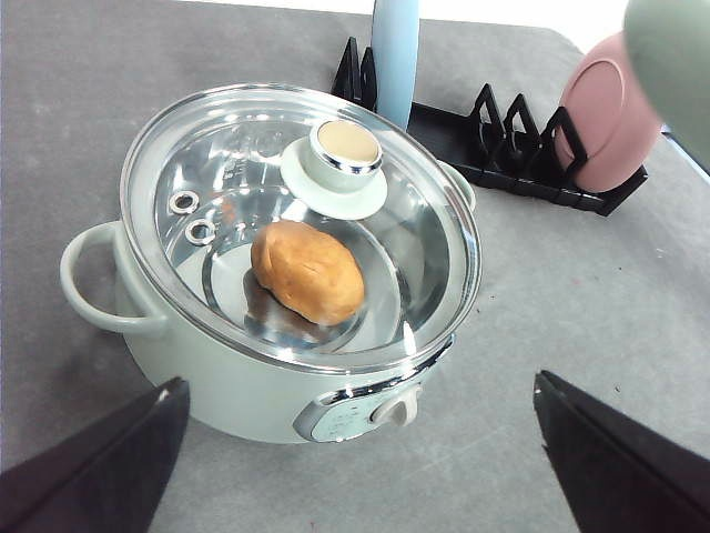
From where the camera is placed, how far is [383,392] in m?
0.305

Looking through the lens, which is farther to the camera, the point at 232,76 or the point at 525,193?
the point at 525,193

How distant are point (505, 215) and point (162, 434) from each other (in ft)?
1.922

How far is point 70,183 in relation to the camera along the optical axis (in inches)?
17.76

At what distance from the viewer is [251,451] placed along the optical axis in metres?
0.370

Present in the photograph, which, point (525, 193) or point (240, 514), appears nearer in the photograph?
point (240, 514)

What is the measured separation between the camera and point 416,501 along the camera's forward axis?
1.278 feet

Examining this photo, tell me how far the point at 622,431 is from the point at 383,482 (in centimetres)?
32.7

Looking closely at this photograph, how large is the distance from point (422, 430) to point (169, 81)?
0.464 metres

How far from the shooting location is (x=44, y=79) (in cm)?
51.3

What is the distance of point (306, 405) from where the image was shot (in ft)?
0.983

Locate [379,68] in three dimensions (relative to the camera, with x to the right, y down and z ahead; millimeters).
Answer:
(11, -200, 512)

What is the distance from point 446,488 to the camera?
0.404 meters

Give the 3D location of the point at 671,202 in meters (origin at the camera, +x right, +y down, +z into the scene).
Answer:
(0.483, -0.101, 0.811)

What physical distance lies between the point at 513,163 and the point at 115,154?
1.544 feet

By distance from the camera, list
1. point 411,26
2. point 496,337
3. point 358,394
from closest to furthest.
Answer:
point 358,394, point 411,26, point 496,337

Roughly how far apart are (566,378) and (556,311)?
0.274 feet

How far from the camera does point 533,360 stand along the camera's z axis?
51.6 cm

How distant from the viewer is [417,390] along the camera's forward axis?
329 mm

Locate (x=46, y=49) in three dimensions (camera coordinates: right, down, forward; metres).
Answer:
(-0.345, -0.231, 0.538)

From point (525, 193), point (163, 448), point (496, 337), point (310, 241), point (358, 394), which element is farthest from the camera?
point (525, 193)

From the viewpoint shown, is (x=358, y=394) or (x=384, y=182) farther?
(x=384, y=182)

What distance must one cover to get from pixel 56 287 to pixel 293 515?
0.820 ft
